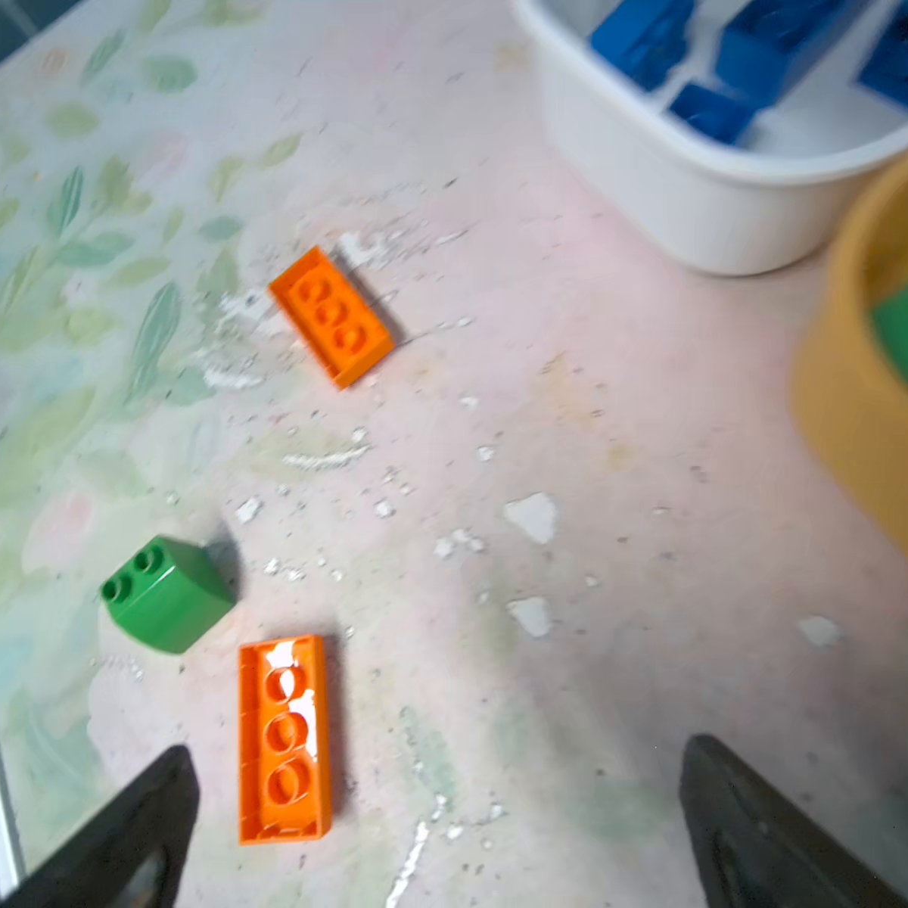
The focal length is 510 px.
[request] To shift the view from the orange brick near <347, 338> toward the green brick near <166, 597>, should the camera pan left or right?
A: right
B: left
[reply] B: left
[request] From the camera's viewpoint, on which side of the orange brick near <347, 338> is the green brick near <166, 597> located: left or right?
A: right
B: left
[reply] B: left
